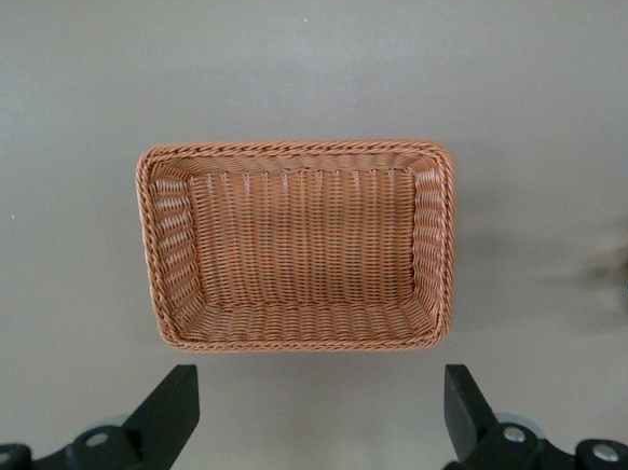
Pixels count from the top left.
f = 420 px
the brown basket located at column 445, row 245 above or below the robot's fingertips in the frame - above
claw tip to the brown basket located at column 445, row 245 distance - 323 mm
